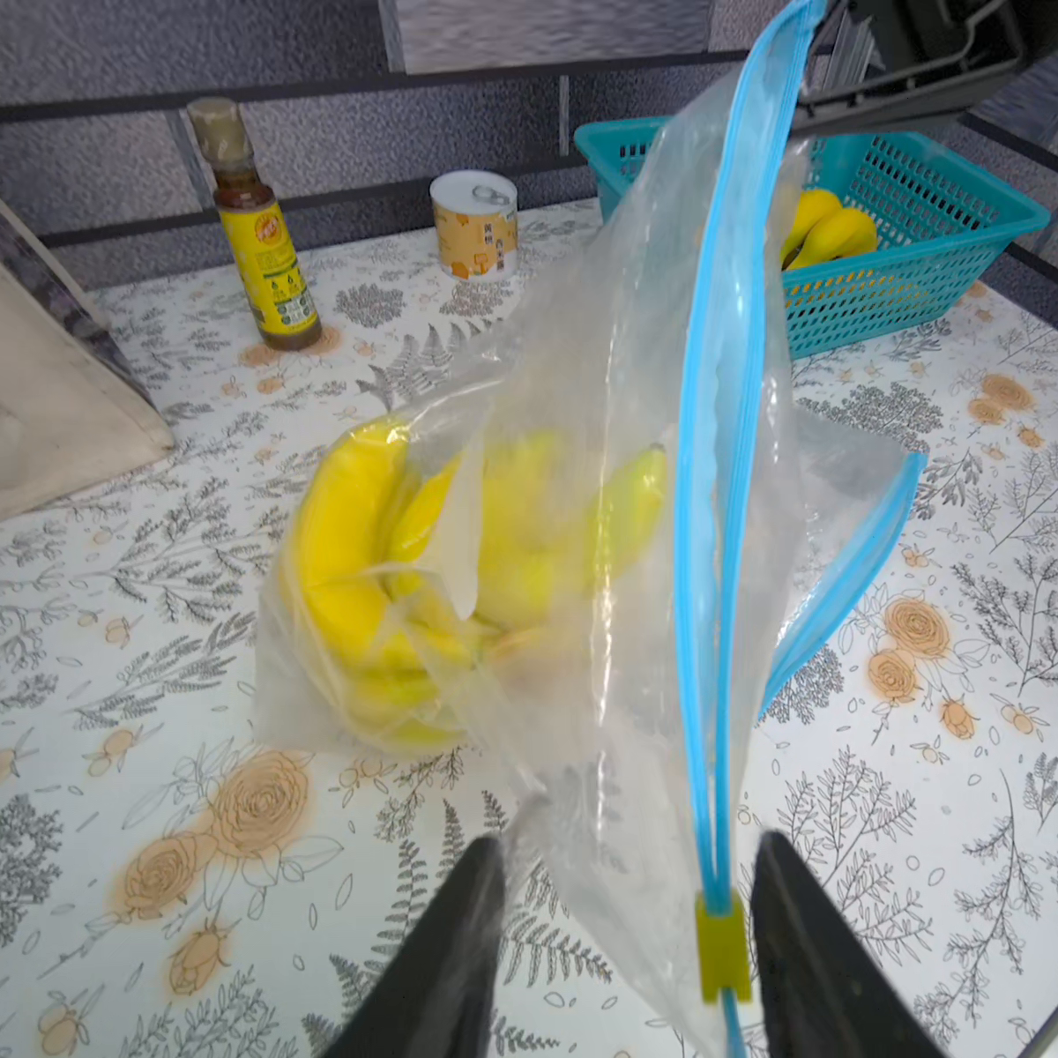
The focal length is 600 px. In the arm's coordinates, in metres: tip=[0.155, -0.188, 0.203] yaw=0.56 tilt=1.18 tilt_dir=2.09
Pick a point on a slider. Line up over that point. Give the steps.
Slider: at (725, 947)
Spot straight below the gripper: (572, 985)
Offset right in the picture ≈ 0.014 m
Offset up in the picture ≈ -0.012 m, ignoring height (the point only appears above the landing spot because of the viewpoint)
Picture right, in the arm's axes = (cos(yaw), sin(yaw)) = (cos(0.56), sin(0.56)) = (0.847, 0.531)
Picture up, in the arm's axes = (-sin(yaw), cos(yaw)) = (-0.531, 0.847)
Move = offset right × picture right + offset up × picture up = 0.014 × (0.847, 0.531) + (-0.012) × (-0.531, 0.847) = (0.018, -0.003) m
New position = tip + move = (0.155, -0.188) + (0.018, -0.003) = (0.173, -0.191) m
Distance to move = √(0.018² + (-0.003)²) = 0.018 m
Lined up before moving (within 0.02 m)? 0.018 < 0.02, so yes
